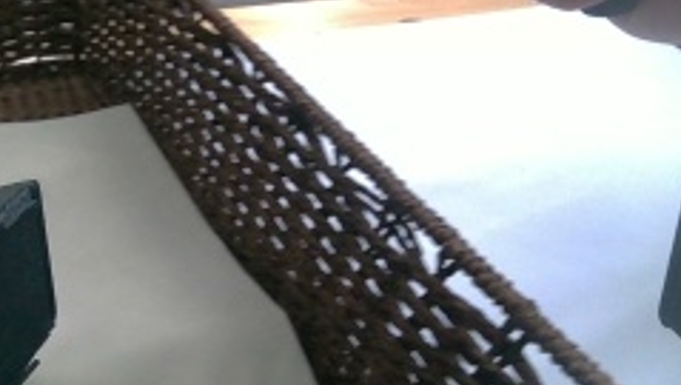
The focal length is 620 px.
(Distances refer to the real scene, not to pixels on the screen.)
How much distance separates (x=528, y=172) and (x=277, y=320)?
262 mm

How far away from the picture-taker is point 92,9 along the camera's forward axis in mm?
359

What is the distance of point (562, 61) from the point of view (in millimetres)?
599

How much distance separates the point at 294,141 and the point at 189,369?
9.1 cm

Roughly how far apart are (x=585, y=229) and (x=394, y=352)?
248 mm

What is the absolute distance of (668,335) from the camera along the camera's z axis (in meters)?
0.345

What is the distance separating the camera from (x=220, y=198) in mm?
276

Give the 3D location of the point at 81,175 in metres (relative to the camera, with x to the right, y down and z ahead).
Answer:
(-0.127, -0.008, 0.293)

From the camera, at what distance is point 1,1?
0.355 m

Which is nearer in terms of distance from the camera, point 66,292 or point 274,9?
point 66,292

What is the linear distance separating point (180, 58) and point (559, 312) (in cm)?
23.6

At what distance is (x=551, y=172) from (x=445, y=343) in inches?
11.75

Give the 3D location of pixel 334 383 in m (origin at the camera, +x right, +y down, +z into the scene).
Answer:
(-0.003, 0.072, 0.233)

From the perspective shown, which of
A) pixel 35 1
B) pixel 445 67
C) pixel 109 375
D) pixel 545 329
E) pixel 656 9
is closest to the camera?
pixel 545 329

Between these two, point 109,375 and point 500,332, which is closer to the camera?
point 500,332

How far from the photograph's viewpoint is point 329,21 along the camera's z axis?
61.7 cm

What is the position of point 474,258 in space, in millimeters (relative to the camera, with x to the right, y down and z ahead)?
(35, 17, 166)

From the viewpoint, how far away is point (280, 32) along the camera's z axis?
575 millimetres

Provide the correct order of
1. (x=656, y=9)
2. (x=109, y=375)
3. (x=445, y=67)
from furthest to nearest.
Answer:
(x=445, y=67)
(x=656, y=9)
(x=109, y=375)

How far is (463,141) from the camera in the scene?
456 mm

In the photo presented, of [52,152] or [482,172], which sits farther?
[482,172]

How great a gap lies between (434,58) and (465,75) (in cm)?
3.3

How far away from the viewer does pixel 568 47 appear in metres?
0.624
